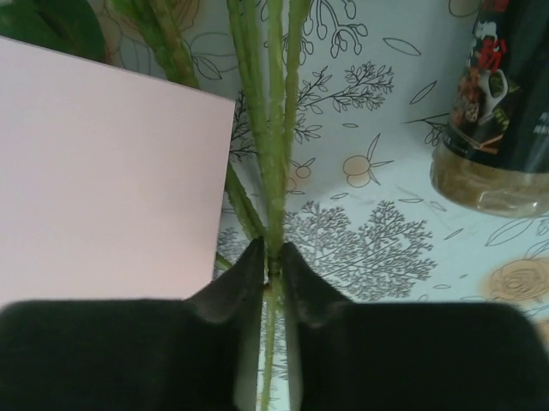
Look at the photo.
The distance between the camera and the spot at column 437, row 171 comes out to 11.5 centimeters.
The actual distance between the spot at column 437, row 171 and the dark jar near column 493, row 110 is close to 2.7 centimeters.
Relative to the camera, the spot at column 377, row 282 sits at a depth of 17.2 centimeters.
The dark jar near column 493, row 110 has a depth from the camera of 9.3 centimeters.
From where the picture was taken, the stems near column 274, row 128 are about 13.4 centimeters away.
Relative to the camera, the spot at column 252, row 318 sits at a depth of 9.9 centimeters.
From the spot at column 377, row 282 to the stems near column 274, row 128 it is 9.6 centimeters.
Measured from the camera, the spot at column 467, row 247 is 15.4 centimeters away.
